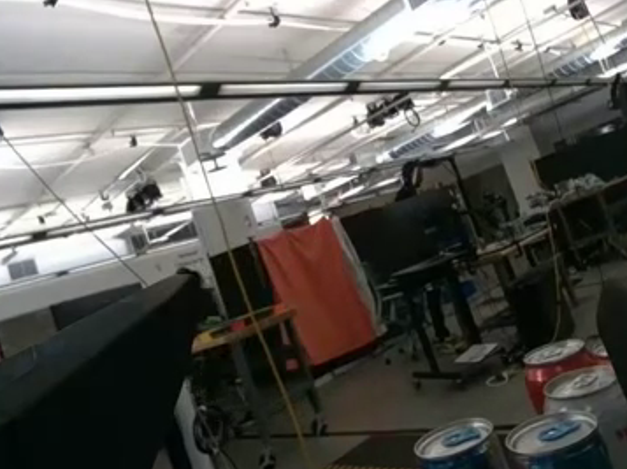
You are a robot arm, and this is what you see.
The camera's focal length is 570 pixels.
If the glossy metal can at pixel (x=555, y=445) slid a bit leftward in the camera's view, would the room between it and the gripper become larger or smaller?
Answer:
smaller
Suppose a half-photo thumbnail must exclude the Coke can at pixel (x=555, y=357). Which half, right or left, should it show?
Answer:
left
Which way should the Coke can at pixel (x=555, y=357) be pushed to move it toward the middle of the photo, right or left?
Answer:
left
